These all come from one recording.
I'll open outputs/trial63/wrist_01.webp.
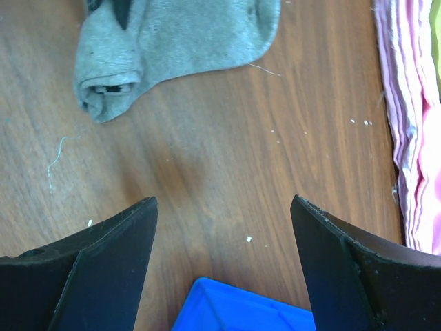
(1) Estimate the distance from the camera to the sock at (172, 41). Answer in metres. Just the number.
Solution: 0.212
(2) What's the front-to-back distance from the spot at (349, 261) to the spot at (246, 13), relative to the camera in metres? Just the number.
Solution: 0.155
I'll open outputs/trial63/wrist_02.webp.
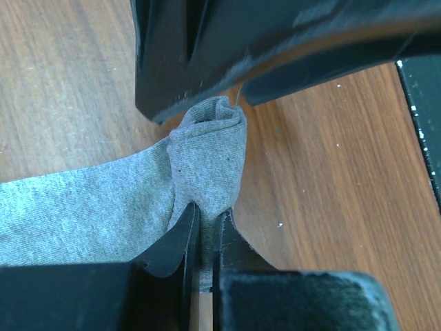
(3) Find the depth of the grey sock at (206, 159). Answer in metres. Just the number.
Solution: 0.128
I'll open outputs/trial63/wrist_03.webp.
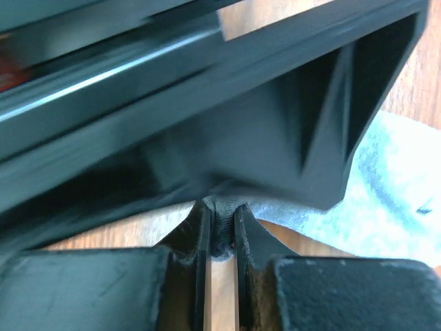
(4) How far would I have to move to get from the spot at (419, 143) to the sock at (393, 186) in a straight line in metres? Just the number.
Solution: 0.028
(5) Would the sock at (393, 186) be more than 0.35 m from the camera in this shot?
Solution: no
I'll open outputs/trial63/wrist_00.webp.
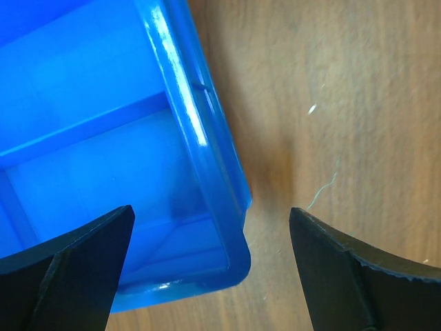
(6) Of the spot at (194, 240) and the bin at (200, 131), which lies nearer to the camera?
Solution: bin at (200, 131)
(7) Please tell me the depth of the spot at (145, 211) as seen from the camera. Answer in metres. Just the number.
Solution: 0.205
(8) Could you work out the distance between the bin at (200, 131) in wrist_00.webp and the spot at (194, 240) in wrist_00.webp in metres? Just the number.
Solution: 0.079
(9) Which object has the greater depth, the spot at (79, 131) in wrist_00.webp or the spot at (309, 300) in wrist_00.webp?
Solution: spot at (79, 131) in wrist_00.webp
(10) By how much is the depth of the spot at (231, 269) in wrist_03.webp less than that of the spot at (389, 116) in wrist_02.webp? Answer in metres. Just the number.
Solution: 0.055
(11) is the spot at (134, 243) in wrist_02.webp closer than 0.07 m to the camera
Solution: no
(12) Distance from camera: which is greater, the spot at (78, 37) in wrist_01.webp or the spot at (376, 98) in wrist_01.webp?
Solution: spot at (376, 98) in wrist_01.webp
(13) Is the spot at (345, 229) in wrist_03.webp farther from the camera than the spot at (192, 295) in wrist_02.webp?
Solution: yes
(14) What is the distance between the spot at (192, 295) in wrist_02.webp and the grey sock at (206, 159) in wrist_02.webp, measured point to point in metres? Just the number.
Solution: 0.059
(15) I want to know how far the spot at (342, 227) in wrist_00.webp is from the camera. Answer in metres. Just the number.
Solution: 0.189
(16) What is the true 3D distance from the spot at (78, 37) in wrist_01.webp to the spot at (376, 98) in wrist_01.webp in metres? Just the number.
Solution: 0.292
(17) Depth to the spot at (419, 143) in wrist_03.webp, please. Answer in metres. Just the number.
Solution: 0.154
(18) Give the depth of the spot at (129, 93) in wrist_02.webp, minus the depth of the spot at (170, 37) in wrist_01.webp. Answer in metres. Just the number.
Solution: -0.051
